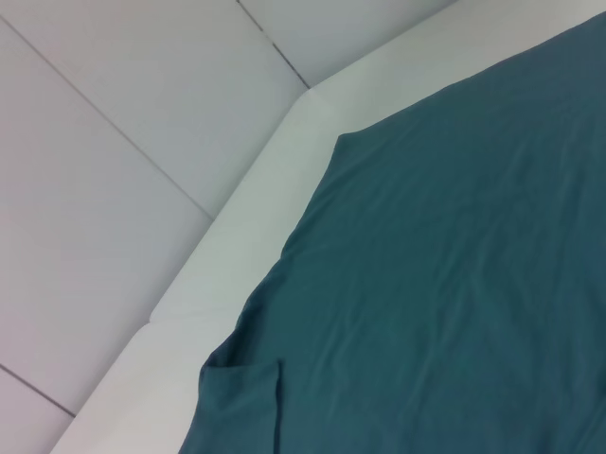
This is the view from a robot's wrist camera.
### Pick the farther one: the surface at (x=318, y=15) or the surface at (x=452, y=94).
The surface at (x=318, y=15).

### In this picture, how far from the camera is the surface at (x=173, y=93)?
About 0.99 m.

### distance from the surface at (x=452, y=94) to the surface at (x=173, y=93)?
About 0.51 m.

